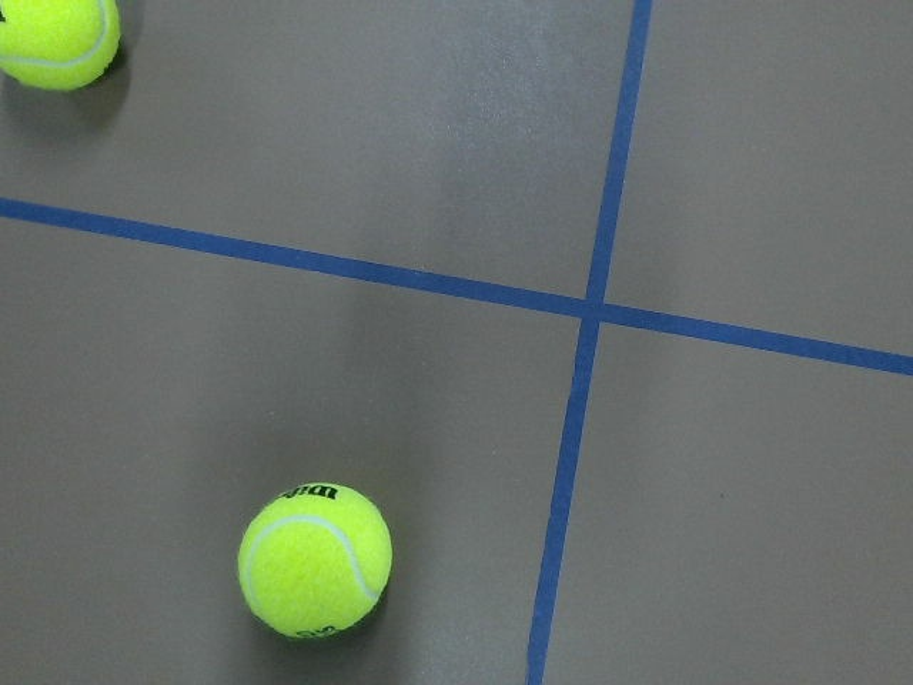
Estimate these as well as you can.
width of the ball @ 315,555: 7 centimetres
